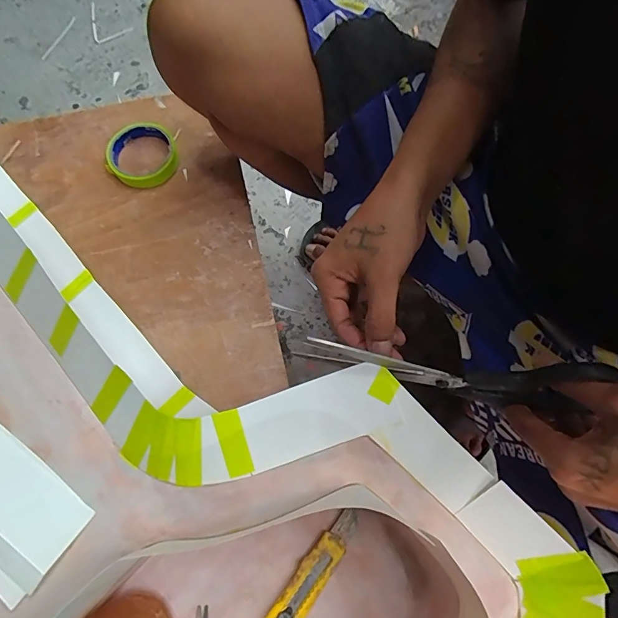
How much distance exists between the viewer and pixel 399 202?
295 mm

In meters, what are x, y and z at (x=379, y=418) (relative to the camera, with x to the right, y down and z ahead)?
(0.051, 0.080, 0.294)

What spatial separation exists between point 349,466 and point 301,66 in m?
0.343

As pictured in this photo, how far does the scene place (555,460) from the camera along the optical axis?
247 millimetres

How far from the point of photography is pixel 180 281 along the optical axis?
48.1cm

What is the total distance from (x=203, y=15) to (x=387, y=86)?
17.3cm

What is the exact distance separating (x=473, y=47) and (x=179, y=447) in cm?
38.6

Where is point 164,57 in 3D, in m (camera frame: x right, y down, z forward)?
(-0.138, -0.241, 0.388)

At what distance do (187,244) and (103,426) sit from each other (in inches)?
10.15

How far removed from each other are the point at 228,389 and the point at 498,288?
0.286m

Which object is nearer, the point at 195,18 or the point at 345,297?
the point at 345,297

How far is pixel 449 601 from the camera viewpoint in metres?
0.289

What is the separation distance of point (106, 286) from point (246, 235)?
0.577ft

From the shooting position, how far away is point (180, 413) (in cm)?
42.6

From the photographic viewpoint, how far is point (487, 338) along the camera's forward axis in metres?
0.384

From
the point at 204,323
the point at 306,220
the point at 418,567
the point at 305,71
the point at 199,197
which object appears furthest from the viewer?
the point at 306,220

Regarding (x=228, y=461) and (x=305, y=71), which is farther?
(x=305, y=71)

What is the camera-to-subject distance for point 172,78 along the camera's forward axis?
409 millimetres

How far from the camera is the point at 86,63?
93.6 centimetres

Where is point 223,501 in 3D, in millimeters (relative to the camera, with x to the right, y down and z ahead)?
(-59, 132, 280)

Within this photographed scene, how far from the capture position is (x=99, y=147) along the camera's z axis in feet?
1.811

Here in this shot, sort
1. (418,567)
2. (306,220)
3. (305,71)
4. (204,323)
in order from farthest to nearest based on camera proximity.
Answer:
(306,220) → (204,323) → (305,71) → (418,567)

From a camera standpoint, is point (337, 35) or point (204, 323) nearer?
point (337, 35)
